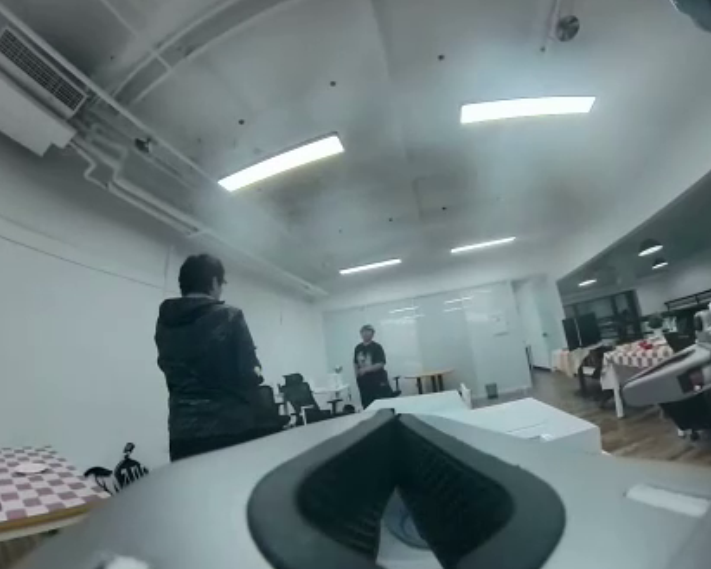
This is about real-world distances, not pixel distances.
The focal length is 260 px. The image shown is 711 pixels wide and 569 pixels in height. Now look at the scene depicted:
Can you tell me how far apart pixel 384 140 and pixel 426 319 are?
403.0 cm

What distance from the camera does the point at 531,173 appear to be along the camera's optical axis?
12.189ft

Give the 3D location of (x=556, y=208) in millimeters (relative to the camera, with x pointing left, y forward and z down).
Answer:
(-4366, 4616, -1729)

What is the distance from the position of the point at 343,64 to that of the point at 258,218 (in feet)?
9.999

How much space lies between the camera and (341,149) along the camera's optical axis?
2.137 metres

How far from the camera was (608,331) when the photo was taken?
3873 mm

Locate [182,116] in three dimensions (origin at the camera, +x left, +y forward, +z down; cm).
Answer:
(197.5, 241.3, -183.8)

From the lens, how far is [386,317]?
614.4 cm

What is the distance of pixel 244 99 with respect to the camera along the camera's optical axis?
7.837ft

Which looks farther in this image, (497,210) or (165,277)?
(497,210)

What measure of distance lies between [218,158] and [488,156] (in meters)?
3.851

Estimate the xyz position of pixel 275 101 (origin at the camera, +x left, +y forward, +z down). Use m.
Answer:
(0.907, 2.476, -1.959)

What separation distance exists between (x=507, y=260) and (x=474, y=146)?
11.218 feet

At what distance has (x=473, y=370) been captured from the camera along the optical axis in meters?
5.265

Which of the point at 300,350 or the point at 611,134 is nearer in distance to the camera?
the point at 611,134

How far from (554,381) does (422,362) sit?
3058 millimetres

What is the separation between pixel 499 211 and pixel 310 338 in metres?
5.129

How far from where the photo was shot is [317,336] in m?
6.383

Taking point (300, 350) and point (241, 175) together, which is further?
point (300, 350)

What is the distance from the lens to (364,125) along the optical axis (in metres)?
2.907

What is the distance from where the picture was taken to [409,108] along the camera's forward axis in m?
2.668
